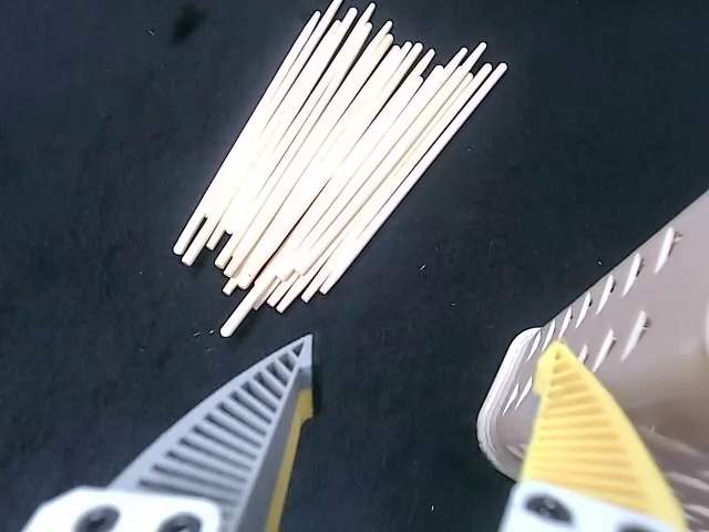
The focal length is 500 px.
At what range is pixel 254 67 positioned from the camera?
0.315 meters

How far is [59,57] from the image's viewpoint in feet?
1.015

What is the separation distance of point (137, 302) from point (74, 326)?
0.034 meters

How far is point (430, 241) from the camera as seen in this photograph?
273 mm

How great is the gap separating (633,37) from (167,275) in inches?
12.62

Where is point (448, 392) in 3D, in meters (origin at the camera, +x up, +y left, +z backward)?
(-0.066, -0.052, -0.249)

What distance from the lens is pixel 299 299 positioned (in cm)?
26.5

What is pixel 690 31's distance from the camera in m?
0.324

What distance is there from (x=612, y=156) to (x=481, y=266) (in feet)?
0.343

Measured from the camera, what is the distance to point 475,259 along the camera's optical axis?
27.0 cm

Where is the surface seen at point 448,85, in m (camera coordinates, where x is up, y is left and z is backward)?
(0.104, -0.064, -0.304)

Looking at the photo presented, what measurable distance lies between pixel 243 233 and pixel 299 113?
8.1cm

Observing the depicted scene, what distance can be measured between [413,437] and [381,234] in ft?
0.344

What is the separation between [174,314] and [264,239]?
0.200 ft

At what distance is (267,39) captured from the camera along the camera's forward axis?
0.320m

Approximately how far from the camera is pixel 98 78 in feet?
1.000

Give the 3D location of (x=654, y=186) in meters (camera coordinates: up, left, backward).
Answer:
(0.041, -0.176, -0.285)

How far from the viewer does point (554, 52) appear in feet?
1.030
